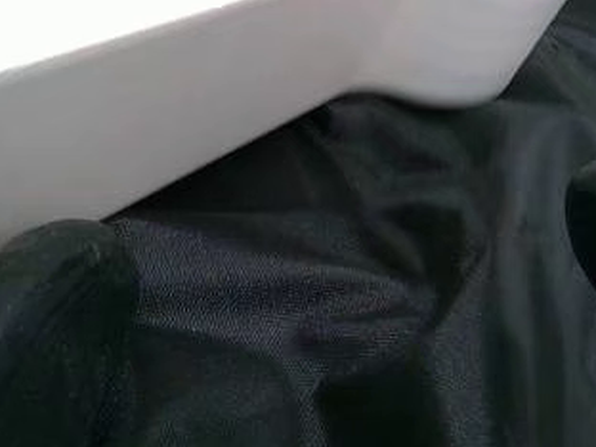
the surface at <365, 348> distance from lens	12.7cm
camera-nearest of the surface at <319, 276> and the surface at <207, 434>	The surface at <207, 434>
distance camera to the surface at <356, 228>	15.0cm
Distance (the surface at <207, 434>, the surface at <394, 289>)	4.7cm
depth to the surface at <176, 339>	11.8cm
